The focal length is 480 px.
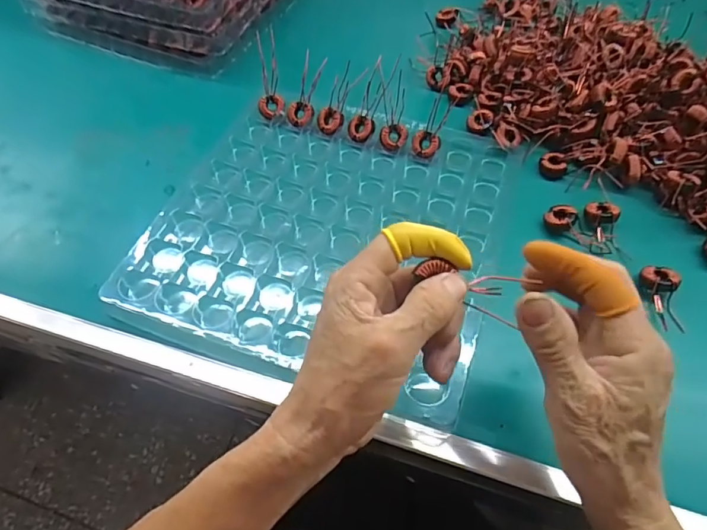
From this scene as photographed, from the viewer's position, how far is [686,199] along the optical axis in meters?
0.417

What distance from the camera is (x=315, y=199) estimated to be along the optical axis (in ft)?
1.436

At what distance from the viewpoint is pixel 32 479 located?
0.979 metres

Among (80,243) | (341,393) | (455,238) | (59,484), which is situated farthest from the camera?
(59,484)

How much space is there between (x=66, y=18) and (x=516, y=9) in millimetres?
562

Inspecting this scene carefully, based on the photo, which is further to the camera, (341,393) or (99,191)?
(99,191)

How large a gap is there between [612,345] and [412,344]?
0.103 metres

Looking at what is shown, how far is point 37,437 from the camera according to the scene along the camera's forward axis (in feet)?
3.327

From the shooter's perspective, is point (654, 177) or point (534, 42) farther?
point (534, 42)

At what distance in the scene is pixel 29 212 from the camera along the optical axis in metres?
0.443

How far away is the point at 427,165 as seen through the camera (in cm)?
45.7

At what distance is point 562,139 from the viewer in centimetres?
46.6

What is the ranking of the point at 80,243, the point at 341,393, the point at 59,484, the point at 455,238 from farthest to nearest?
the point at 59,484, the point at 80,243, the point at 455,238, the point at 341,393

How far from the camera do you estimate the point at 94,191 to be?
1.503ft

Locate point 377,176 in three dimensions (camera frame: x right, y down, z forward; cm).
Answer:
(2.3, -8.4, 45.3)

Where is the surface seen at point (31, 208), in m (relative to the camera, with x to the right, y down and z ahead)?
(-0.301, -0.052, 0.446)

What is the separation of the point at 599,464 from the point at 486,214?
0.244 m

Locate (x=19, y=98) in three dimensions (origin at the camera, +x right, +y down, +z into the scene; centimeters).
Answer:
(-38.5, -19.2, 54.8)

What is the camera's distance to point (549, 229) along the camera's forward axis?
42.4 cm

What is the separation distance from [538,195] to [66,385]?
1119 mm

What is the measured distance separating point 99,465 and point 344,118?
36.51 inches

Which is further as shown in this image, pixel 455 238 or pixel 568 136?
pixel 568 136

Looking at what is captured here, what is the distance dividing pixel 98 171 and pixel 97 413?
0.786 metres
